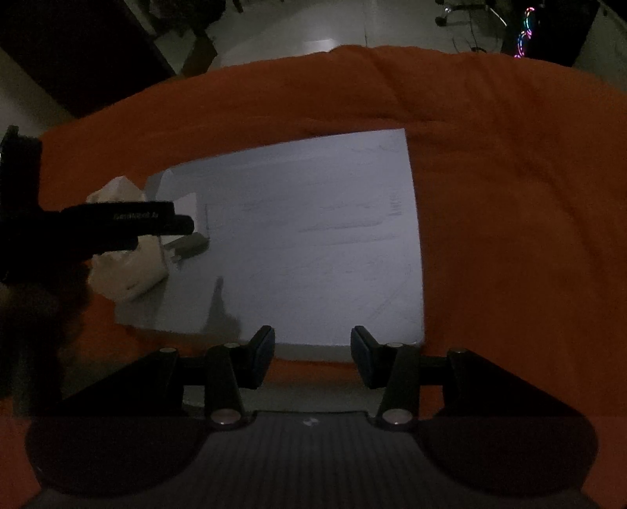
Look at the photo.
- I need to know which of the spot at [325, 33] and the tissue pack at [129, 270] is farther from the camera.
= spot at [325, 33]
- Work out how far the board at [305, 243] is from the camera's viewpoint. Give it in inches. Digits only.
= 11.9
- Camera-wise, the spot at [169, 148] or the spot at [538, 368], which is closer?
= spot at [538, 368]
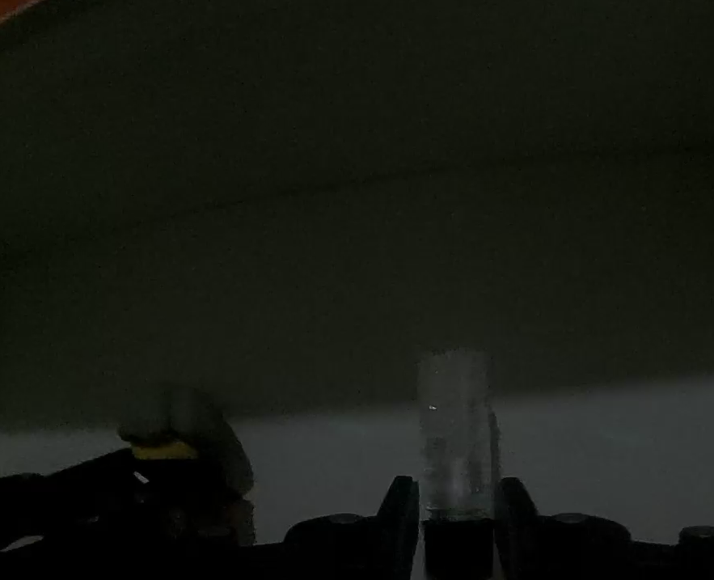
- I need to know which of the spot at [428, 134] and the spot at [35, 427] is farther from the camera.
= spot at [35, 427]
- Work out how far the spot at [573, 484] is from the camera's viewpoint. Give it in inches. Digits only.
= 7.3
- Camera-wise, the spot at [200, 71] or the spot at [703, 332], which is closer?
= spot at [200, 71]
